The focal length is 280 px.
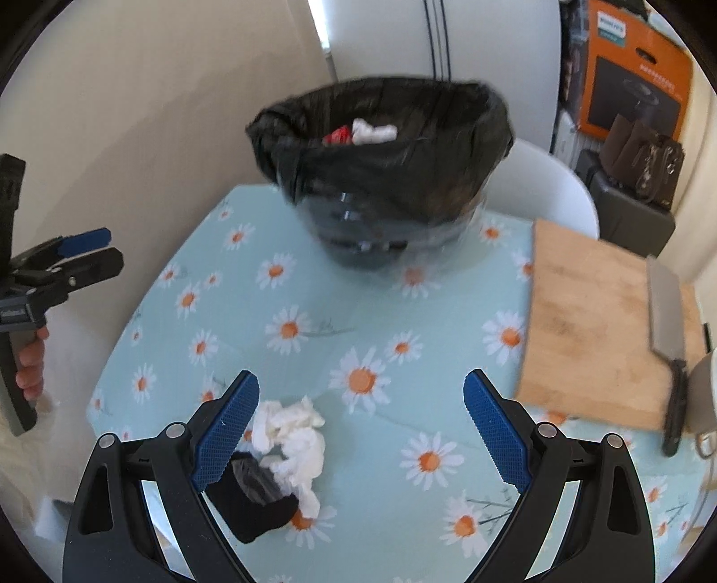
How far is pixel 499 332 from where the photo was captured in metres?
0.259

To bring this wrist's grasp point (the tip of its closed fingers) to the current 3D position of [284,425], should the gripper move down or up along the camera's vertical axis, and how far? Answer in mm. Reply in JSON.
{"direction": "down", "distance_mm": 75}

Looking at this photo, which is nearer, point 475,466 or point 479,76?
point 475,466

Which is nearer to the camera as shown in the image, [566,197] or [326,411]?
[326,411]

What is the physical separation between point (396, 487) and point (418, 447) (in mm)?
42

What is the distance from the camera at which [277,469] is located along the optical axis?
21.0 centimetres

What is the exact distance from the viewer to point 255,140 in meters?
0.219

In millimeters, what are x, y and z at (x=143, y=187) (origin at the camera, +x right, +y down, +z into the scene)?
(-407, -211, 375)

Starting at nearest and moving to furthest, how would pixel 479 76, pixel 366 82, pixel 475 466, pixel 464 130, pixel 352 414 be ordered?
pixel 464 130
pixel 475 466
pixel 352 414
pixel 366 82
pixel 479 76

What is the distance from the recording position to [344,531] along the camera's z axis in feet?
0.596

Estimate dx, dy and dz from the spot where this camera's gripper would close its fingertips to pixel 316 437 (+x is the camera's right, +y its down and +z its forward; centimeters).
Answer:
(-3.7, 8.5, 9.0)

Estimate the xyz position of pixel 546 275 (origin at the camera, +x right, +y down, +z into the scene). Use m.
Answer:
(0.218, -0.027, 0.264)

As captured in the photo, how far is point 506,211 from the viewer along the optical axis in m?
0.393

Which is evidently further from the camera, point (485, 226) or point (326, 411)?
point (485, 226)

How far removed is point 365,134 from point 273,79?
1.816ft

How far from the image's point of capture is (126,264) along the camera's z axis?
15.09 inches

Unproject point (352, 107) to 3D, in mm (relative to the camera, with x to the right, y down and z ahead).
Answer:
(-7, -264, 315)

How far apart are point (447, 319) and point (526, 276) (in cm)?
12.0

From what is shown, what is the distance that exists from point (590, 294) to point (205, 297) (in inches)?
20.41

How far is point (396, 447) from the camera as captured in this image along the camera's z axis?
0.722ft

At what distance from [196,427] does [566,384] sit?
0.931 ft

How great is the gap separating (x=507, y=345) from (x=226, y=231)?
1.550 feet

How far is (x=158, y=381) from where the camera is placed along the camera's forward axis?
0.303 m

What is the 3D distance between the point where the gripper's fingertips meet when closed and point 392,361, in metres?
0.145

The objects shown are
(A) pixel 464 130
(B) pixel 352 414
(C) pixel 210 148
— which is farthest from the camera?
(C) pixel 210 148

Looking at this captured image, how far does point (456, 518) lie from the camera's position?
171 mm

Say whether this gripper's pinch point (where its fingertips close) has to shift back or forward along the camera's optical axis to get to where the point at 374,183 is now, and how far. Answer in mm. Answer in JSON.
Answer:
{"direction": "forward", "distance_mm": 51}
